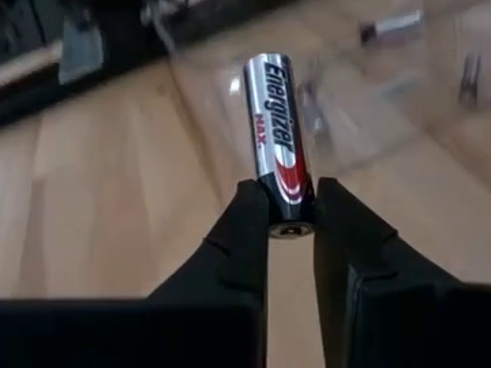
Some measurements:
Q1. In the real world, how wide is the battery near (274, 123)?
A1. Approx. 1.2 centimetres.

